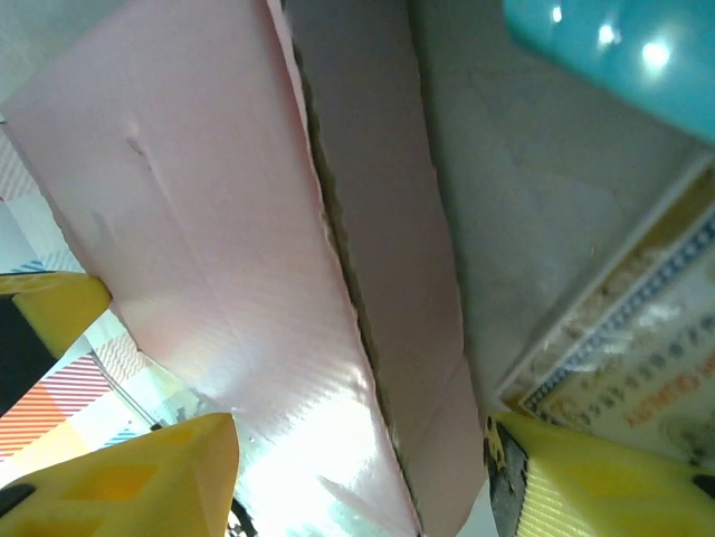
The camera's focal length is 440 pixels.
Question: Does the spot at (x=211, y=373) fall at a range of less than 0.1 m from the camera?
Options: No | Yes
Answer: No

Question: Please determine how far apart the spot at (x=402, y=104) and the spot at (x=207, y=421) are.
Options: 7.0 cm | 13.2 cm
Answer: 7.0 cm

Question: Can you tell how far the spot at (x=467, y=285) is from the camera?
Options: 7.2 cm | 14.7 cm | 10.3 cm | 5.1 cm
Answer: 10.3 cm

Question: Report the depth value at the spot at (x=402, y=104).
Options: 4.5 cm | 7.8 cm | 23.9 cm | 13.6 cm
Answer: 7.8 cm

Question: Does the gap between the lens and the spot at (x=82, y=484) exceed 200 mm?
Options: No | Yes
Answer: No

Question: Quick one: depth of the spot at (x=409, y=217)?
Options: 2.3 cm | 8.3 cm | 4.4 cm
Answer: 8.3 cm

